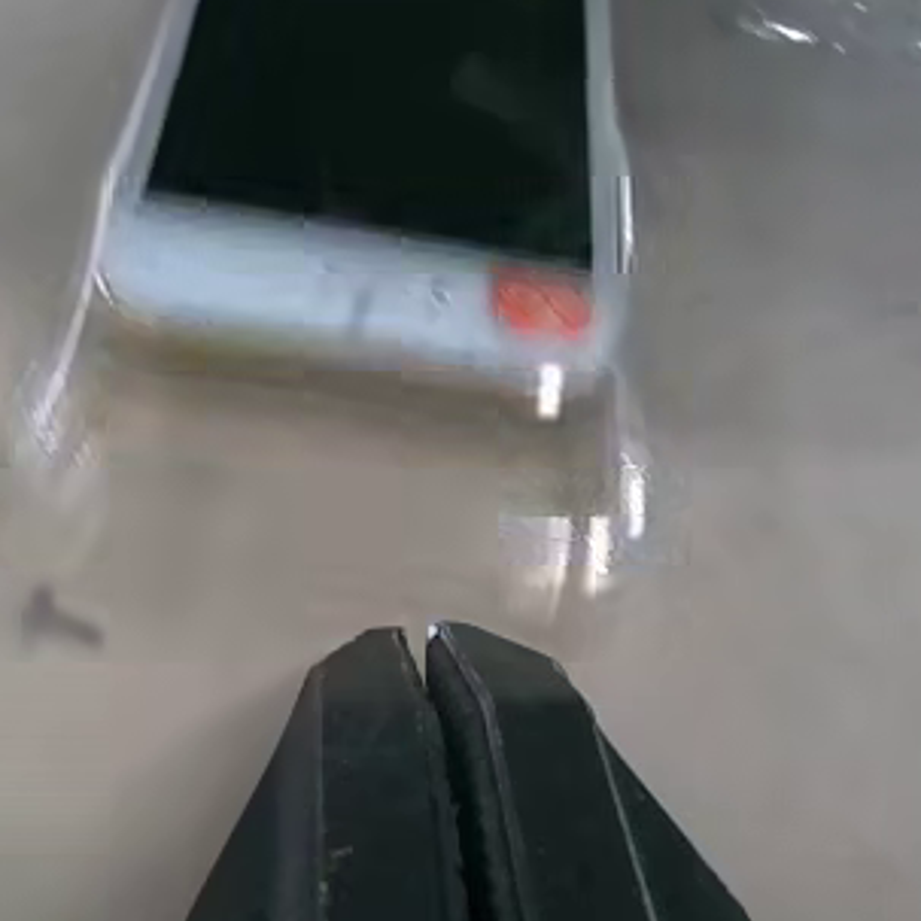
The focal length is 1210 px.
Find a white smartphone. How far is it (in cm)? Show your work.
Pixel: (369, 171)
Edges: (141, 85), (625, 158)
Apparent span = sqrt((625 - 141)**2 + (158 - 85)**2) = 489 px
True span ~ 5.3 cm
Distance = focal length * true span / apparent span = 1210 * 5.3 / 489 = 13.1 cm
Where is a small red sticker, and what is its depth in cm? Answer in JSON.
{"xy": [530, 302], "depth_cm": 11.8}
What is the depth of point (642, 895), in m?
0.064
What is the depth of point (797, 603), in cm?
11.2
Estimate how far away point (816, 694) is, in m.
0.107
